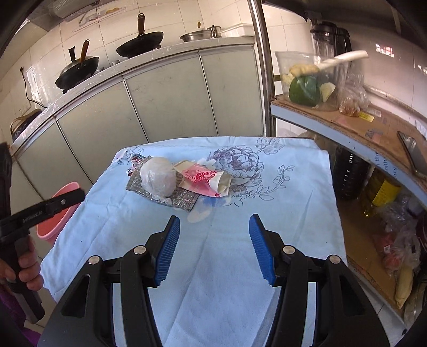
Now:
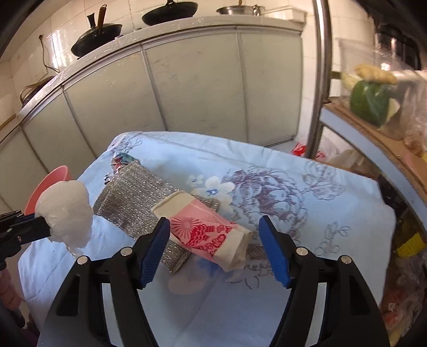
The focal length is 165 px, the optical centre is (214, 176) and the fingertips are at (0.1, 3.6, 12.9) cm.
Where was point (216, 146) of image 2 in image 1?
[199, 142]
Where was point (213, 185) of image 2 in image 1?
[202, 163]
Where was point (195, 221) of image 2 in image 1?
[197, 171]
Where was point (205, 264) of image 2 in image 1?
[207, 201]
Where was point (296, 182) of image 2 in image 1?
[252, 148]
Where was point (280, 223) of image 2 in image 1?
[247, 172]
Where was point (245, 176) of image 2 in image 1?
[221, 153]
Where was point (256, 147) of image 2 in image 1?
[225, 137]
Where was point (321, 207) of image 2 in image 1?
[271, 158]
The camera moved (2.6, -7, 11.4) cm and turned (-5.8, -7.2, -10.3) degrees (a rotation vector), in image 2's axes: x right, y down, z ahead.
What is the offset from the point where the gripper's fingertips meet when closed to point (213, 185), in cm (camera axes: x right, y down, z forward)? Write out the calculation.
Match in image 1: (202, 163)
Lens distortion: small
Corrected for the turn = (202, 163) rotated by (5.8, 7.2, 10.3) degrees = (227, 146)
Disparity in y = 146 - 185 = -39 px
Pixels from centre = 146 - 176 = -30 px
Depth = (focal length * move down - pixels from centre * move ahead) / disparity = (165 * (-7) - (-30) * 11.4) / (-39) = (-1155 - (-342)) / (-39) = -813 / (-39) = 20.8 cm
Right of the camera = (x - centre x) * depth / focal length = (213 - 214) * 20.8 / 165 = -0.1 cm
Down from the camera = (y - centre y) * depth / focal length = (185 - 176) * 20.8 / 165 = 1.1 cm
From the fingertips = (right, down, depth) - fingertips = (-0.1, 1.1, 20.8) - (0.1, 3.6, 12.9) = (-0.2, -2.5, 7.9) cm
If I closed now, would that point be between the fingertips? no
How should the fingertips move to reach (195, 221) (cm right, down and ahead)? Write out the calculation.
Match in image 1: (197, 171)
Lens distortion: small
Corrected for the turn = (197, 171) rotated by (5.8, 7.2, 10.3) degrees = (220, 153)
Disparity in y = 153 - 221 = -68 px
Pixels from centre = 153 - 176 = -23 px
Depth = (focal length * move down - pixels from centre * move ahead) / disparity = (165 * (-7) - (-23) * 11.4) / (-68) = (-1155 - (-262.2)) / (-68) = -892.8 / (-68) = 13.1 cm
Right of the camera = (x - centre x) * depth / focal length = (195 - 214) * 13.1 / 165 = -1.5 cm
Down from the camera = (y - centre y) * depth / focal length = (221 - 176) * 13.1 / 165 = 3.6 cm
From the fingertips = (right, down, depth) - fingertips = (-1.5, 3.6, 13.1) - (0.1, 3.6, 12.9) = (-1.6, 0.0, 0.2) cm
If I closed now, would that point be between the fingertips? yes
